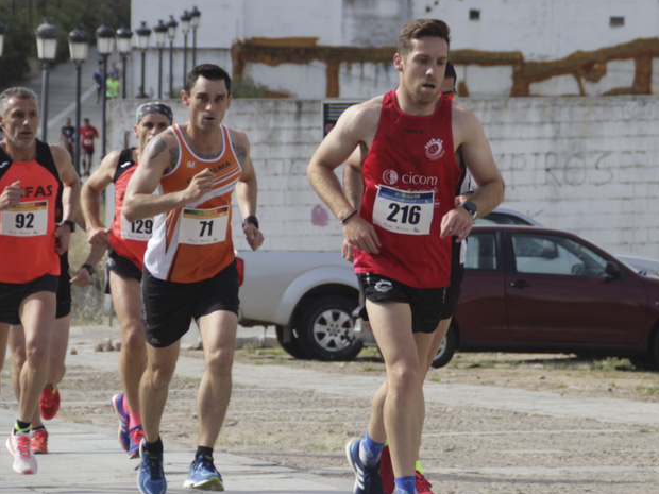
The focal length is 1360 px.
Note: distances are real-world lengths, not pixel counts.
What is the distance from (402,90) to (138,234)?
2503 millimetres

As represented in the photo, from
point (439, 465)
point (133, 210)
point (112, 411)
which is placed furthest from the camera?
point (112, 411)

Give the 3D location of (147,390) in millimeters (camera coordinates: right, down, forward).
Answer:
(-899, 707, 6681)

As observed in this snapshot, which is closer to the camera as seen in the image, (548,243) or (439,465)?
(439,465)

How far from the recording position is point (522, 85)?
54.0 m

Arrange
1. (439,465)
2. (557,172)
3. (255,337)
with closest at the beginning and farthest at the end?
(439,465) → (255,337) → (557,172)

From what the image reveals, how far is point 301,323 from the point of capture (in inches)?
578

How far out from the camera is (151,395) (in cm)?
665

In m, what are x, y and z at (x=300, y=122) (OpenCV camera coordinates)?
(-0.46, -1.95, 21.28)

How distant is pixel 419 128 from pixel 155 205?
1340 millimetres

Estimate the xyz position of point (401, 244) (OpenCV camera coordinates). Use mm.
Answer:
(306, -9, 5789)

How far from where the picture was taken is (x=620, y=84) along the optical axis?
178 feet

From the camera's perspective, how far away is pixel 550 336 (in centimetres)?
1411

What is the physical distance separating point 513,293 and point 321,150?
329 inches

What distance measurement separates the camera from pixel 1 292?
7140 millimetres

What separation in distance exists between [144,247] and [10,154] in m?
0.93

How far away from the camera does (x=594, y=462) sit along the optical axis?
8.04m

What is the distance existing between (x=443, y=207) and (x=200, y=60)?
5006 cm

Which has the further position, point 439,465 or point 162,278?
point 439,465

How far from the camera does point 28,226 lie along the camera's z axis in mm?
7261

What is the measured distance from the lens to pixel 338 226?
2132cm

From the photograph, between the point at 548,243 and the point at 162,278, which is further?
the point at 548,243

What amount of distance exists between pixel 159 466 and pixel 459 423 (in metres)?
3.82
